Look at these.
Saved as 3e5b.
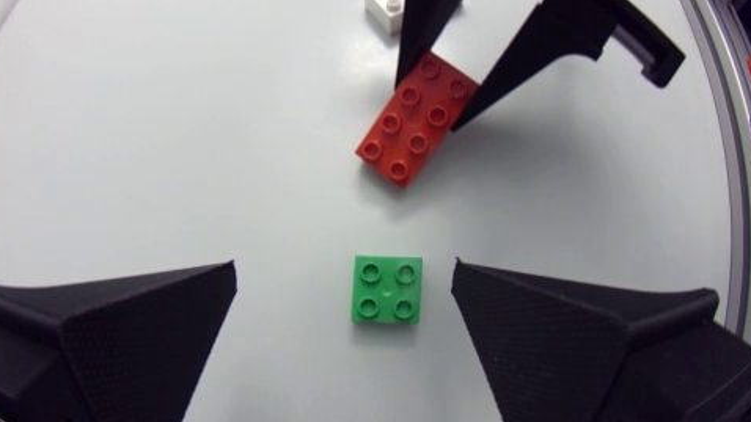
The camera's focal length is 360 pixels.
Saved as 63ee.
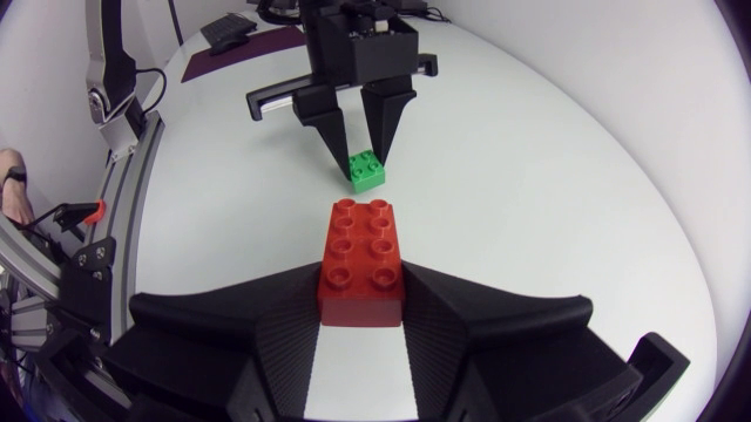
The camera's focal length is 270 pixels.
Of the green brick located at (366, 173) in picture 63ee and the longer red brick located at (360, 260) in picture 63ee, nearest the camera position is the longer red brick.
